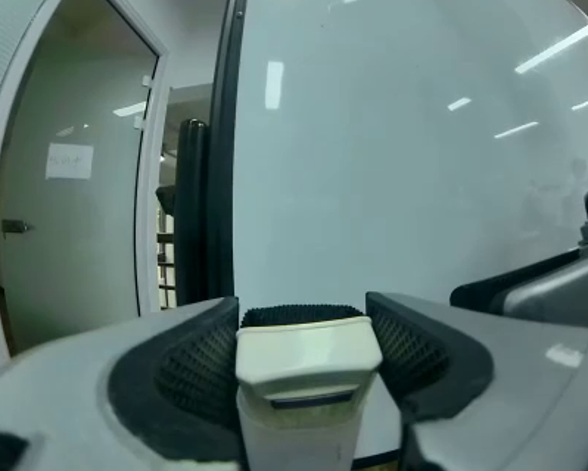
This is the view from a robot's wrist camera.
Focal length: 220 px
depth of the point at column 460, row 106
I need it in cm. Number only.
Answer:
15.3
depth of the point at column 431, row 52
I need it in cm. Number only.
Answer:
14.8
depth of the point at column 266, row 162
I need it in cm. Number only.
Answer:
15.1
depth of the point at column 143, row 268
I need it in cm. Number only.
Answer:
132.4
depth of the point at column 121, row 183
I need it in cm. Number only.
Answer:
117.9
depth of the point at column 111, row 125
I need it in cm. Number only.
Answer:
100.6
